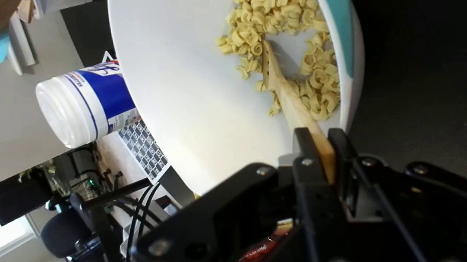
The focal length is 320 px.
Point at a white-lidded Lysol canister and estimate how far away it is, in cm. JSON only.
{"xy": [90, 99], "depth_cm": 44.6}
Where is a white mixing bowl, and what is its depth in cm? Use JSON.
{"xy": [181, 51], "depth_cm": 38.9}
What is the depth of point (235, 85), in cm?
41.9
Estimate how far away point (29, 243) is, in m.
4.13
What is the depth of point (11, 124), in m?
0.89
